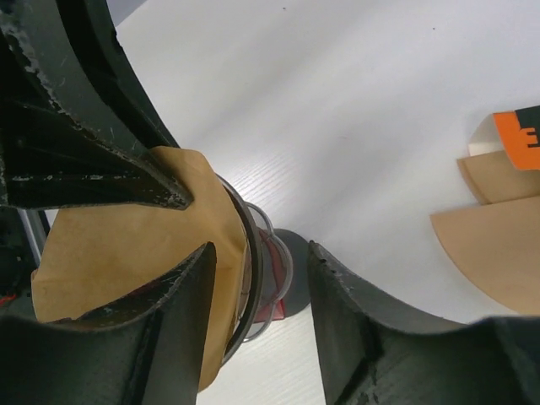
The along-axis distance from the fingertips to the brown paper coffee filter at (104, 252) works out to 0.6 centimeters.
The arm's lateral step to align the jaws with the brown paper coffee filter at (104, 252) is 7.8 centimeters to the left.
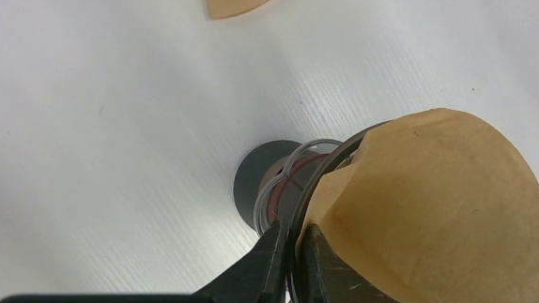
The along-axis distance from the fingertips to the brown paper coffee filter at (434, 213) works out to 1.8 centimeters.
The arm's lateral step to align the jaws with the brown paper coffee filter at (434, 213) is 6.4 centimeters to the right.
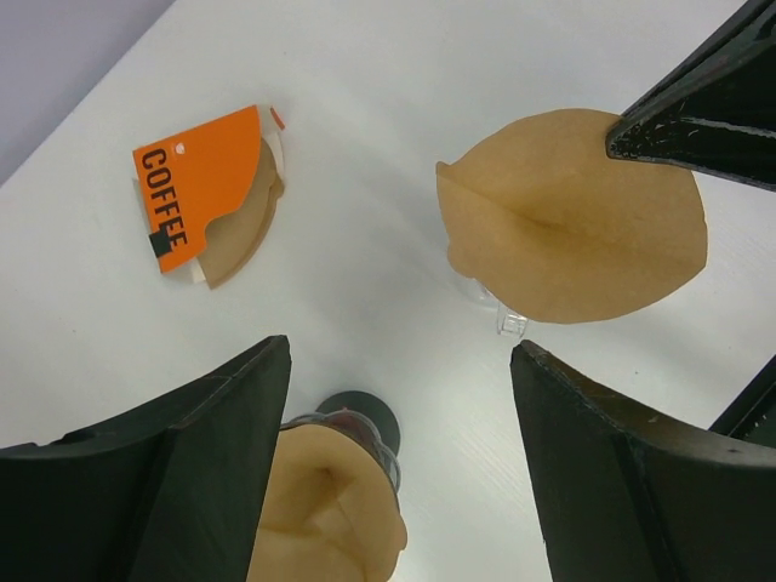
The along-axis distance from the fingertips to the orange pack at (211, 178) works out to 27.5 centimeters.
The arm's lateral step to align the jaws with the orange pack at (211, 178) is 17.1 centimeters to the left.
